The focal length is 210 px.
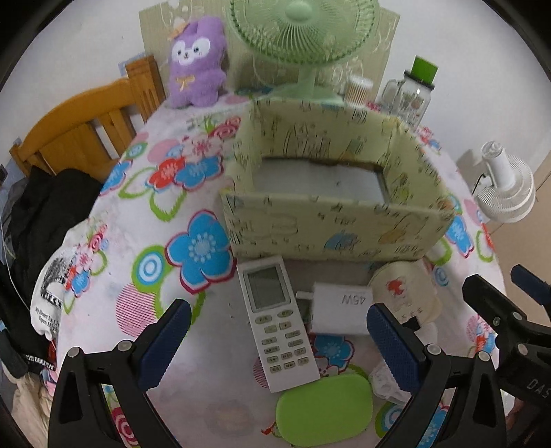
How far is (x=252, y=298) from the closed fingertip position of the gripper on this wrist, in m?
0.06

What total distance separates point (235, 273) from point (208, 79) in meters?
0.39

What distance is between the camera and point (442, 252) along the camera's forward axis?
0.23 meters

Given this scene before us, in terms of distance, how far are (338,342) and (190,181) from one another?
0.27m

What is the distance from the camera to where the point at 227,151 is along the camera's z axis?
298mm

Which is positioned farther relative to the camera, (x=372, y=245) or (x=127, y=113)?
(x=127, y=113)

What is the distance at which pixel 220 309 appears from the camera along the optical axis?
19.2 centimetres

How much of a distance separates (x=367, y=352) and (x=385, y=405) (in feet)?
0.22

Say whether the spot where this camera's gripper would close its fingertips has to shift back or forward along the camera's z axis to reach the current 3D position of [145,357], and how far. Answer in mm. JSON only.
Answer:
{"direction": "back", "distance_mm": 71}

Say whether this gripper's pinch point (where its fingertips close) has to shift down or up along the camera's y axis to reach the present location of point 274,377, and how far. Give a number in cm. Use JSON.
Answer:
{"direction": "down", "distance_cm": 7.8}

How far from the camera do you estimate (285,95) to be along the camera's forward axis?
0.36 m

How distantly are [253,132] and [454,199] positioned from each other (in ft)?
1.20

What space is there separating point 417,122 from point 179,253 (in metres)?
0.51

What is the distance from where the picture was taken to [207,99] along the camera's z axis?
36.1cm

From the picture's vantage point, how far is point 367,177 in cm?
27.4

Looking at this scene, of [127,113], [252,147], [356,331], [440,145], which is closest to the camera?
[356,331]

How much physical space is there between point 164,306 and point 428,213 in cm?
25.6

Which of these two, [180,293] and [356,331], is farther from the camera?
[180,293]

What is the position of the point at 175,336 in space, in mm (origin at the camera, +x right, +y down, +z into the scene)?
(-50, 47, 87)

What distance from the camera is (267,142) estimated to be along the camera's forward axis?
9.79 inches

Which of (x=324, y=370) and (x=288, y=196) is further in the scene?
(x=324, y=370)

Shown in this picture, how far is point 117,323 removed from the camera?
0.17 m

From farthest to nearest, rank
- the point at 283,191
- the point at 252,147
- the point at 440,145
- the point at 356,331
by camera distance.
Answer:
1. the point at 440,145
2. the point at 283,191
3. the point at 252,147
4. the point at 356,331

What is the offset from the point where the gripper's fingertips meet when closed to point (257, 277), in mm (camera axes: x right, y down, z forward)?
(-19, -1, 61)

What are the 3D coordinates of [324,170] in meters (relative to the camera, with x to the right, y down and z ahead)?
(0.064, -0.097, 0.275)

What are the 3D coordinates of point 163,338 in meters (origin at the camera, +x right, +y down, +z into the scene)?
(-0.050, 0.043, 0.076)

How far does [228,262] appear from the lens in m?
0.21
